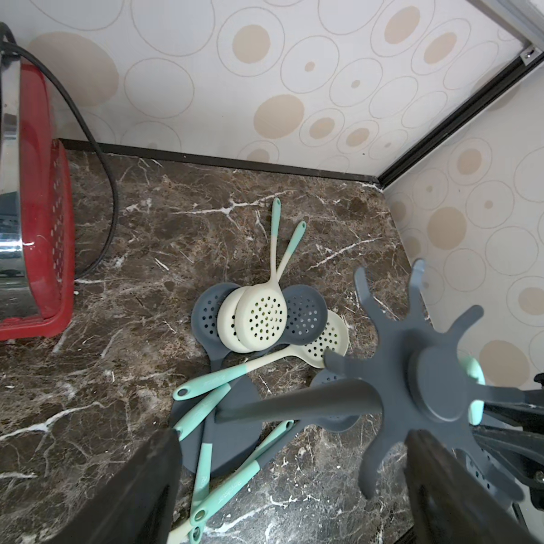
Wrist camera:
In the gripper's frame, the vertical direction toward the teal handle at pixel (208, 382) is down.
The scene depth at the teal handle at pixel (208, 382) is 42 centimetres.
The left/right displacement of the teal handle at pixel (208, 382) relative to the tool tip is 11 centimetres left.
